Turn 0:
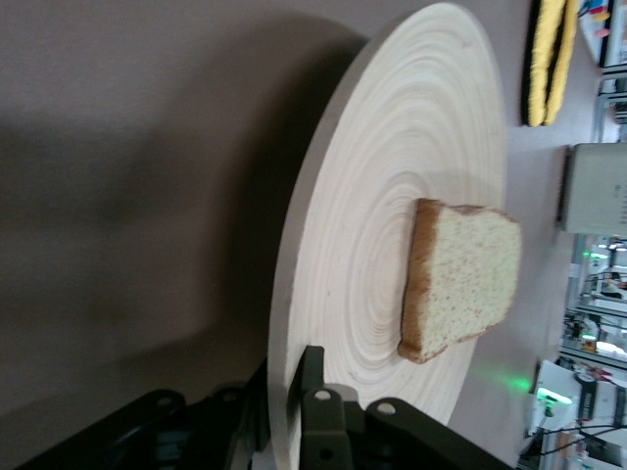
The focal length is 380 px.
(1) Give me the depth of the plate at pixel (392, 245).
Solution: 23.8 cm.
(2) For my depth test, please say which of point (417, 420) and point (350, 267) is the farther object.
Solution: Point (350, 267).
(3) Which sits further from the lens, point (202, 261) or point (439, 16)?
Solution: Point (439, 16).
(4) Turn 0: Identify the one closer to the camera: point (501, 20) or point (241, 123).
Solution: Point (241, 123).
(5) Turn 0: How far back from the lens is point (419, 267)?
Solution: 25.2 cm.
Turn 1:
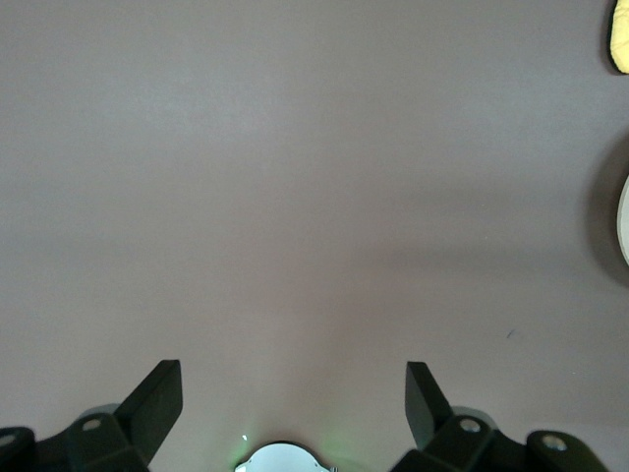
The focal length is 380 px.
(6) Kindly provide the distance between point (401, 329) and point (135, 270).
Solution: 46.8 cm.
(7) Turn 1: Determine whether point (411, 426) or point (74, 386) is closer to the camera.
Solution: Point (411, 426).
